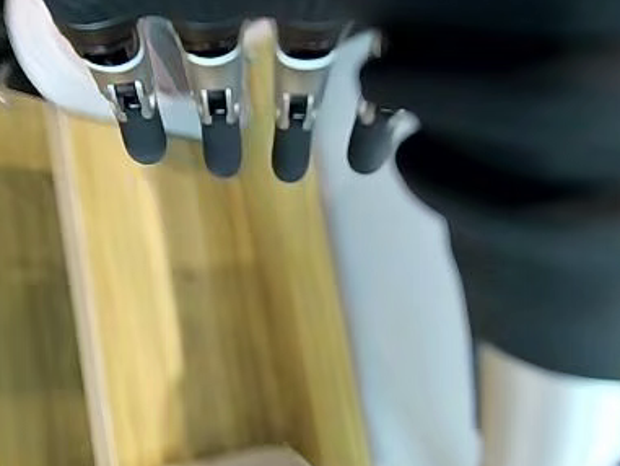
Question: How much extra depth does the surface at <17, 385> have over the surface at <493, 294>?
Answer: The surface at <17, 385> is 14.6 inches farther back.

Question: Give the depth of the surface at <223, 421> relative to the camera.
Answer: The camera is 16.9 inches from the surface at <223, 421>.

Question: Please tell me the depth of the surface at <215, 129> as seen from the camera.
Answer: That's 6.6 inches.

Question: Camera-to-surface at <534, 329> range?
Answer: Looks like 2.5 inches.

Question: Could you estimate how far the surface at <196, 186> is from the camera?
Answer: Roughly 18.1 inches from the viewpoint.

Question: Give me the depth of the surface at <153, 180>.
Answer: 16.2 inches or so.

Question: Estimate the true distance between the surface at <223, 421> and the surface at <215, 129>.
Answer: Close to 12.9 inches.

